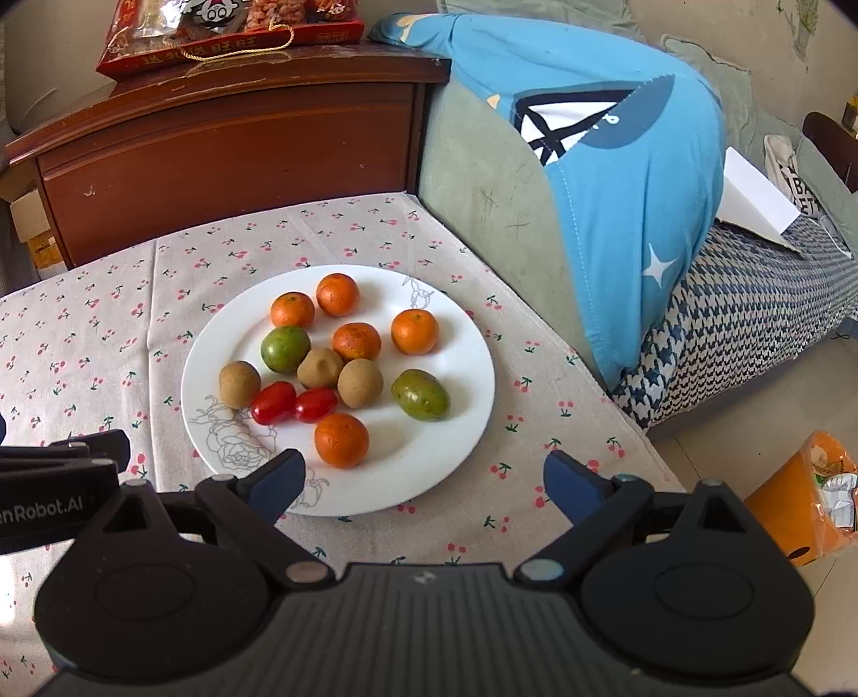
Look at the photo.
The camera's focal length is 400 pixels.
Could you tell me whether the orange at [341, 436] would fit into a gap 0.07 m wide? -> yes
